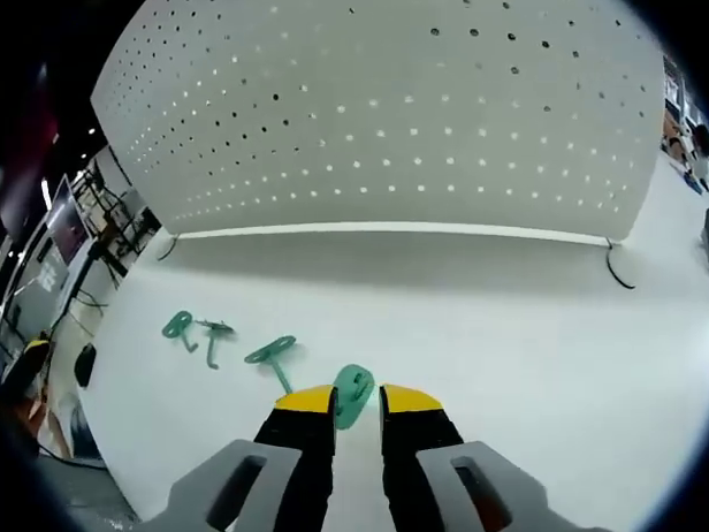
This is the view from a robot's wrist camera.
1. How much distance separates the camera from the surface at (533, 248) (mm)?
Approximately 182 mm.
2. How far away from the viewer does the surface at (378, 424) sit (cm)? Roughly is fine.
Depth: 13 cm.
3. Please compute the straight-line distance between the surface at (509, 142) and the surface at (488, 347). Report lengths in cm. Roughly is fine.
~15 cm
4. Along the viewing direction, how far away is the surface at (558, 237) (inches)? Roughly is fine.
Close to 7 in.
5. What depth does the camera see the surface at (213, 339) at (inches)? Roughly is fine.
I'd say 8 in.
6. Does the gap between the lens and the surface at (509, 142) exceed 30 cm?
No
